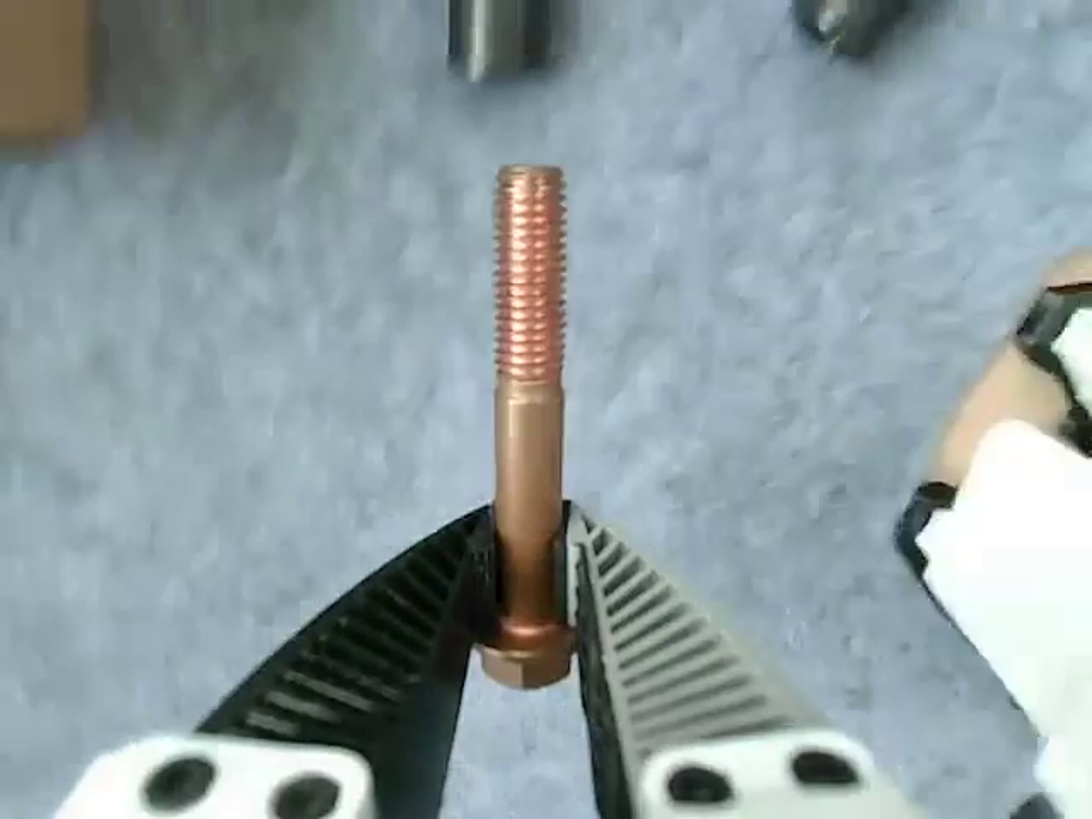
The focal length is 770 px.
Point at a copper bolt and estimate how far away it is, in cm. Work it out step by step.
Location: (529, 656)
Edges: (527, 166), (527, 686)
Apparent size = 686 − 166 = 520 px
Real size ≈ 7.5 cm
Depth = focal length × real size ÷ apparent size = 770 × 7.5 ÷ 520 = 11.1 cm
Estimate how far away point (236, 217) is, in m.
0.175
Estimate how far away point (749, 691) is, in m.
0.086
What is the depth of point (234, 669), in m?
0.230
